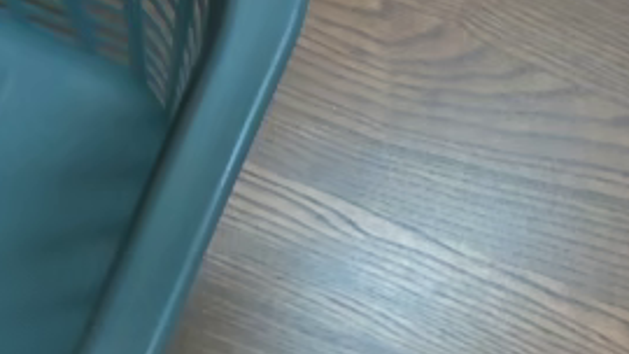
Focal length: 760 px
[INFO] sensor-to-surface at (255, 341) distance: 425 mm
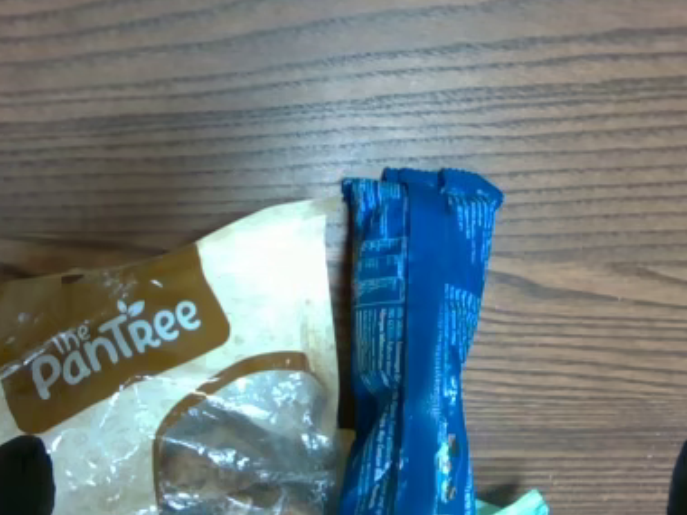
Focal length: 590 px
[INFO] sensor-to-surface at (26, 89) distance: 212 mm
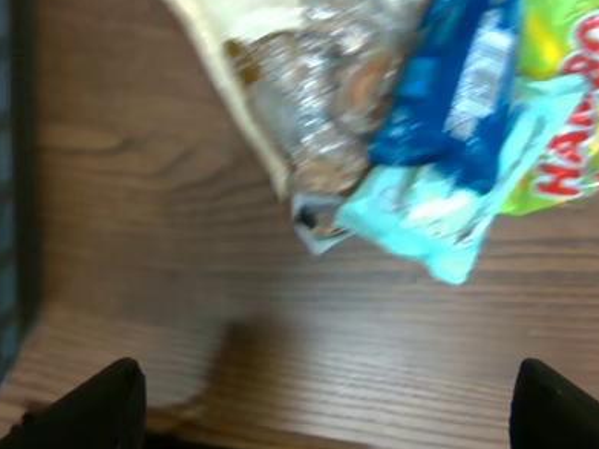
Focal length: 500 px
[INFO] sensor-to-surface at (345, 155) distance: 268 mm
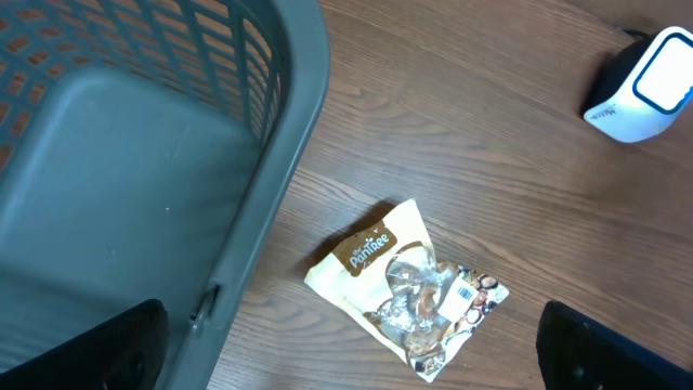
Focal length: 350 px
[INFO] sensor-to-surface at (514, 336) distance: 467 mm
